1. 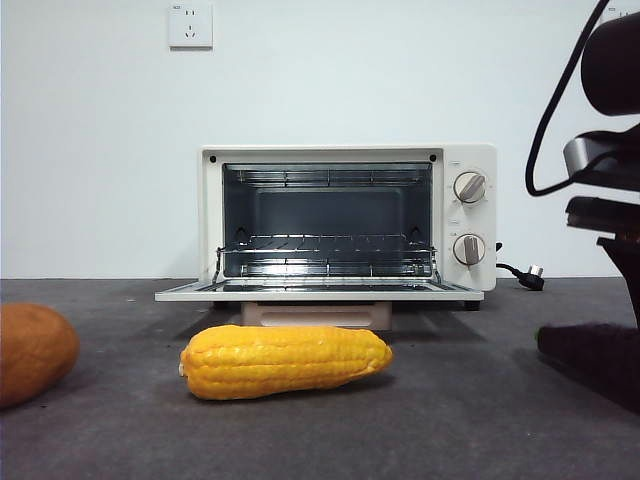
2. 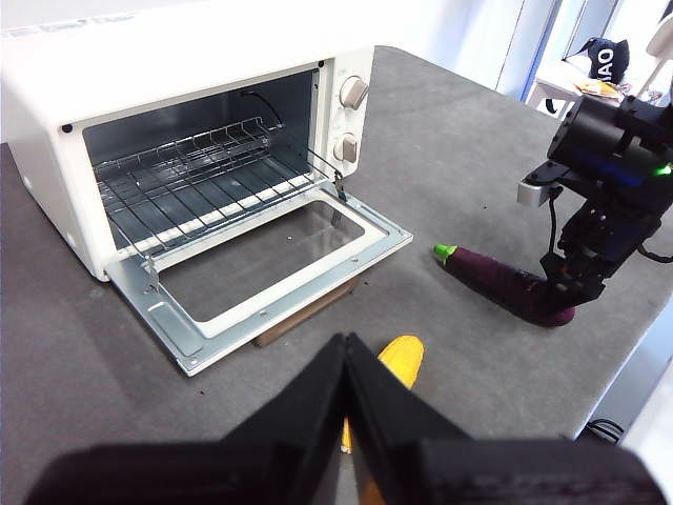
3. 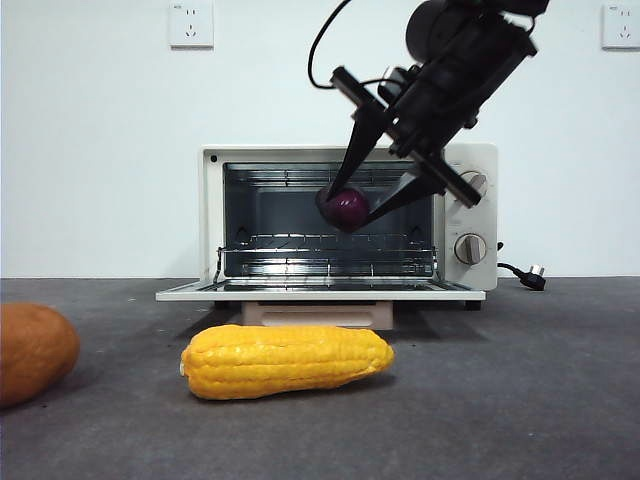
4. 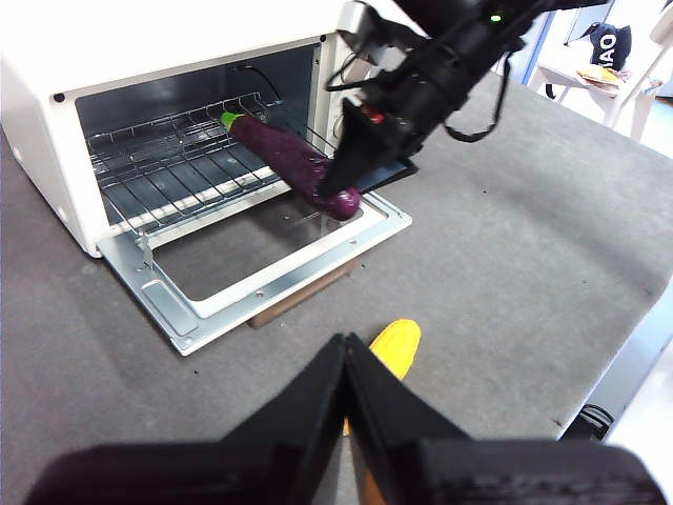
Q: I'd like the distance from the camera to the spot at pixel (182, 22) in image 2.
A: The spot at pixel (182, 22) in image 2 sits about 53.4 cm away.
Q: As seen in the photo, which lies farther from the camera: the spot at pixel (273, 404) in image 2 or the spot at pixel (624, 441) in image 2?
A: The spot at pixel (624, 441) in image 2 is deeper.
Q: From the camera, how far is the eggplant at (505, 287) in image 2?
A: 53.3 cm from the camera.
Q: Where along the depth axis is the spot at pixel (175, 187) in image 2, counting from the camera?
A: Its depth is about 61.1 cm.
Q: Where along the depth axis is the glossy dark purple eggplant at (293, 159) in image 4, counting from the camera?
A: Looks like 44.6 cm.
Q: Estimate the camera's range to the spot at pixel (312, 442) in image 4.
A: About 7.9 cm from the camera.
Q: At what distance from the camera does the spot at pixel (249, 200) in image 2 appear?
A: Roughly 56.4 cm.
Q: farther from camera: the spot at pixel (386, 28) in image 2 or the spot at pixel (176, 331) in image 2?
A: The spot at pixel (386, 28) in image 2, it's more distant.
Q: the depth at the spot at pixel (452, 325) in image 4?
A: That's 50.1 cm.
